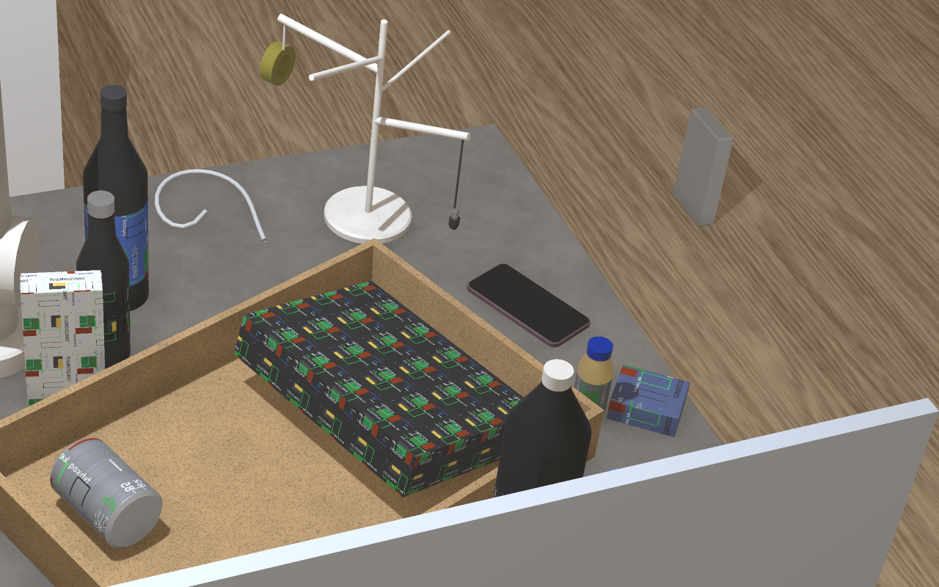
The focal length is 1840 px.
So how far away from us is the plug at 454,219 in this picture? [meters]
around 2.39 metres
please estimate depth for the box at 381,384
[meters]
around 2.09 metres
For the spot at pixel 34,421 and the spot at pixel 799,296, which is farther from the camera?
the spot at pixel 799,296
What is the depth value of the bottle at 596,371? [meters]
around 2.16 metres
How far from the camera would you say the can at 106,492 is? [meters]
around 1.95 metres
